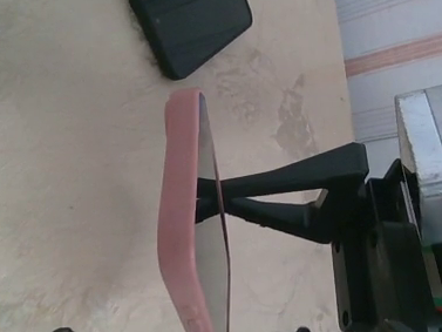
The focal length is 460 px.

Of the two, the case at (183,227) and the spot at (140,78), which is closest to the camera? case at (183,227)
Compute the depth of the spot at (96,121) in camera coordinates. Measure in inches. 11.0
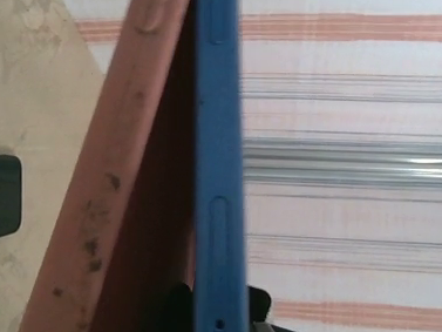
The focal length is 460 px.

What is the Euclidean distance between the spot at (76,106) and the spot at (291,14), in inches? 11.1
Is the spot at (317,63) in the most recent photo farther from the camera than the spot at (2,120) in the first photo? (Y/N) Y.
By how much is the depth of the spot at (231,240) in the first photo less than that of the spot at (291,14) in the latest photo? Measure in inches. 6.0
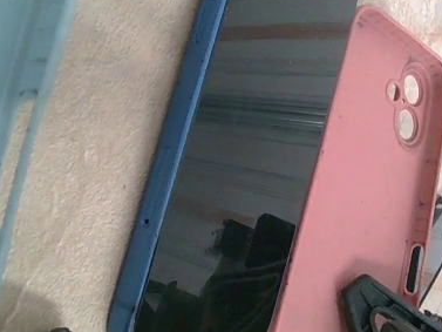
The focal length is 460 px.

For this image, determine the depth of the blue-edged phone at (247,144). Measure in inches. 5.1
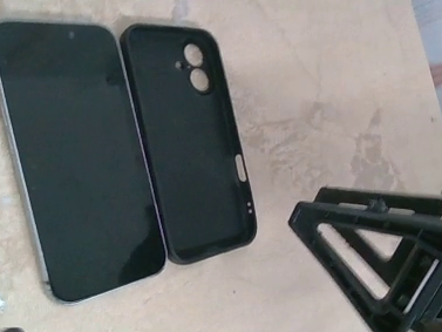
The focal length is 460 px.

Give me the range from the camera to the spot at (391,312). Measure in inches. 8.1
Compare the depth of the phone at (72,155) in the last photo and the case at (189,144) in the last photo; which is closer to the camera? phone
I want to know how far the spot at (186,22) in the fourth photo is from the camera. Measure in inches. 12.7
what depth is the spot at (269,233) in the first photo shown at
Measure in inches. 17.0
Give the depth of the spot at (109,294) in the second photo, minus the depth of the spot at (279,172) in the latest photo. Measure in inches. -11.0
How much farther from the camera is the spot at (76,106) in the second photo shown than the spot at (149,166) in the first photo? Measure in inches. 10.4
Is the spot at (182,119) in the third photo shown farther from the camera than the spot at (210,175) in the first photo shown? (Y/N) N.
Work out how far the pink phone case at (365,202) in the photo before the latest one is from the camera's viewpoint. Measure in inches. 7.7
